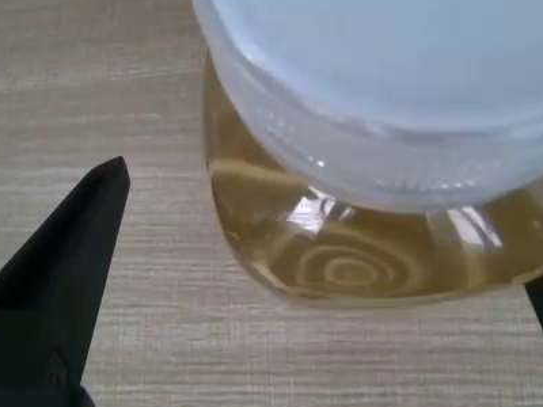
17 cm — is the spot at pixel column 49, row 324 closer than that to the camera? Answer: yes
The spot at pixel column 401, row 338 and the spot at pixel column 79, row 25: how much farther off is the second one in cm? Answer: 6.4
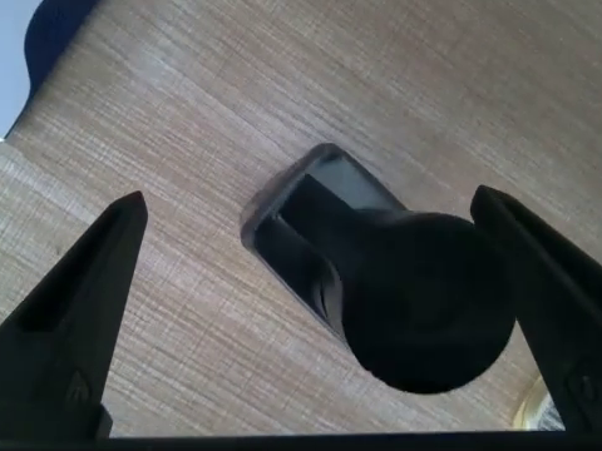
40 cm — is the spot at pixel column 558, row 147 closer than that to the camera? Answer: yes
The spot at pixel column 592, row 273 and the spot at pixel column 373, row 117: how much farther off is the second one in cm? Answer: 13.6
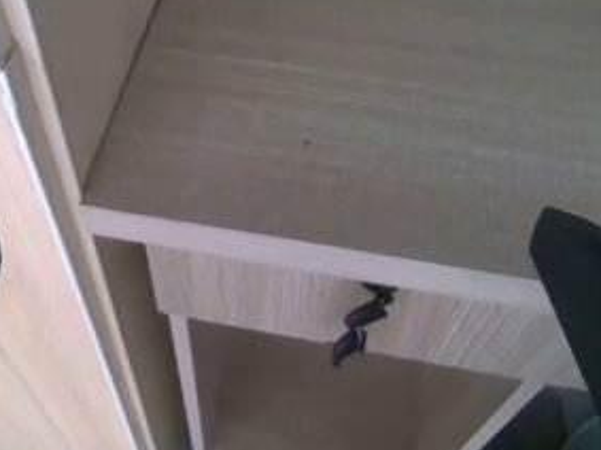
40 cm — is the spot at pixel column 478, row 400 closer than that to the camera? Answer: no
